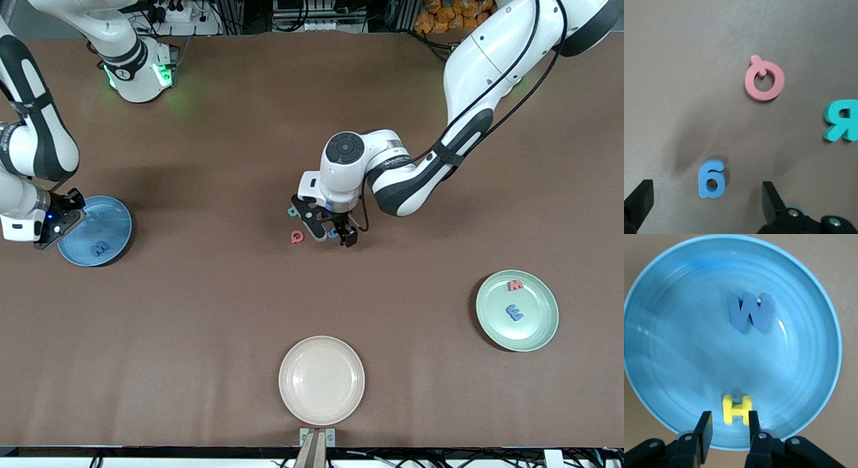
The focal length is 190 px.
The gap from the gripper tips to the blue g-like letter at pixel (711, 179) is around 0.011 m.
